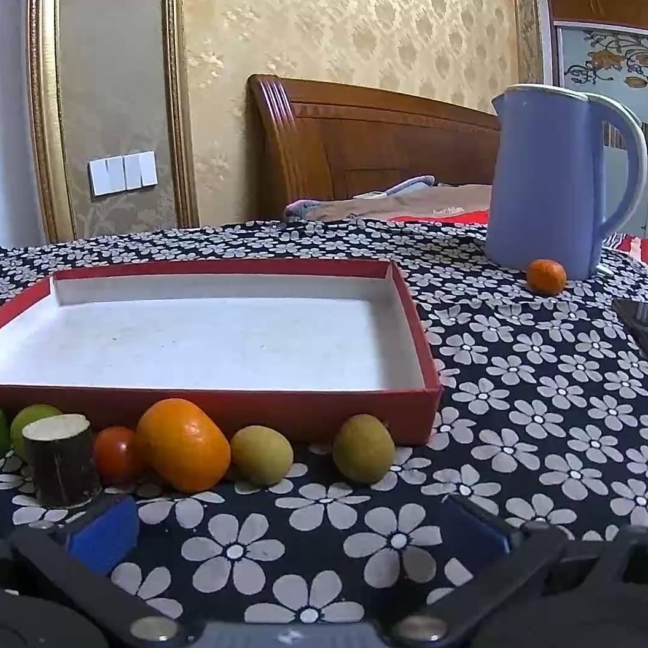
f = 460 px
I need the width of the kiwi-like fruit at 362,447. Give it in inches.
Something like 1.1 inches.
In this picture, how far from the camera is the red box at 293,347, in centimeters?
Approximately 31.0 centimeters.
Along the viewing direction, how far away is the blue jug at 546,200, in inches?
It's 17.1 inches away.
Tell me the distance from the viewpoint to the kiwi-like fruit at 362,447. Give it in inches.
7.8 inches.
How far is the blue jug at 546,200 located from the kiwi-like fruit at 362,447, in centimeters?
42.8 centimeters
